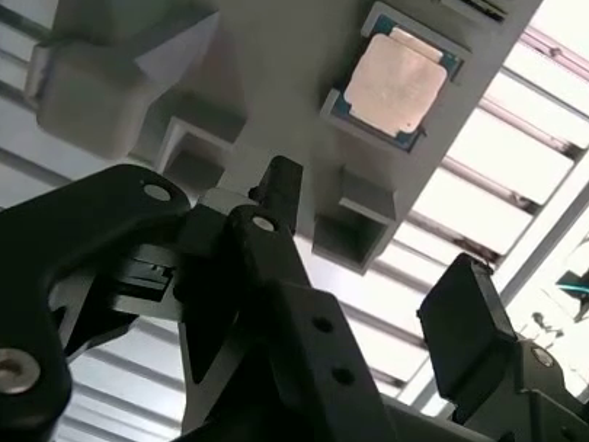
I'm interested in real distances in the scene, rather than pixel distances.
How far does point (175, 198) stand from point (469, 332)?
7.2 centimetres

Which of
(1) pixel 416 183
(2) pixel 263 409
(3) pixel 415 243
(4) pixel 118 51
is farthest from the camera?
(3) pixel 415 243

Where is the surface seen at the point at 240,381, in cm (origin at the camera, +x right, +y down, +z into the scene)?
(-0.9, 2.6, 9.3)

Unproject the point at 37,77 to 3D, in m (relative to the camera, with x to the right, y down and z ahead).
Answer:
(-0.122, -0.068, 0.287)

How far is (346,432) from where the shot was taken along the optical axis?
0.222ft

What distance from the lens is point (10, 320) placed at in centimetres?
6.9

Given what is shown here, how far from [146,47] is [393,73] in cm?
13.1

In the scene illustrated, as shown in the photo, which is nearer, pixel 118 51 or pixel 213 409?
pixel 213 409

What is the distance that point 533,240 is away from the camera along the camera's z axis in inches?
13.71

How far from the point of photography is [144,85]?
0.19 meters

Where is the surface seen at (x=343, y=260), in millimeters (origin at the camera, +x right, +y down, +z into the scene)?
(28, 22, 318)

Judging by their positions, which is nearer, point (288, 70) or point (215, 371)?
point (215, 371)

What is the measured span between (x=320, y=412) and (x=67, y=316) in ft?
0.14

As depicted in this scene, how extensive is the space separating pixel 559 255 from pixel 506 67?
124 millimetres

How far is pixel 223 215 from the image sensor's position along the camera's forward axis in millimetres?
121

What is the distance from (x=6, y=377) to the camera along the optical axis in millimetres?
62

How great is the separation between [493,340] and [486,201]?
0.769 feet

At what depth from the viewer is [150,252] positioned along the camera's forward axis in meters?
0.10

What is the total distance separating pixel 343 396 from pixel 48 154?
324mm

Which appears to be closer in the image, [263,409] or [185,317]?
[263,409]

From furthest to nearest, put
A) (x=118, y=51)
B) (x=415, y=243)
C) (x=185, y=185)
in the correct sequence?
(x=415, y=243) > (x=185, y=185) > (x=118, y=51)

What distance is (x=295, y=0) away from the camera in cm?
29.7

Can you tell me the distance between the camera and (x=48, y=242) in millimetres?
84
